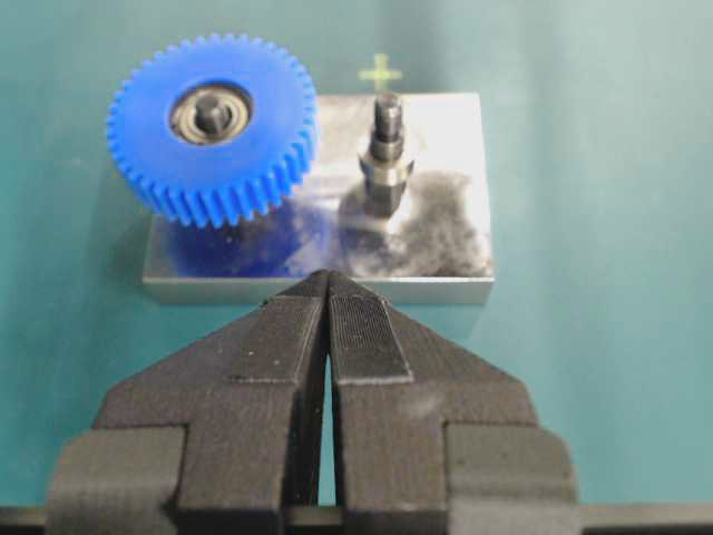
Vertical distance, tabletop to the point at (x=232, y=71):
77 mm
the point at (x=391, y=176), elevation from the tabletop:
43 mm
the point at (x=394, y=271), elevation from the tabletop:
23 mm
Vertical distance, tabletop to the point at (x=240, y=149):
77 mm
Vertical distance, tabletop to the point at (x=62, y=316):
0 mm
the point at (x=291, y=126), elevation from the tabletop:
78 mm
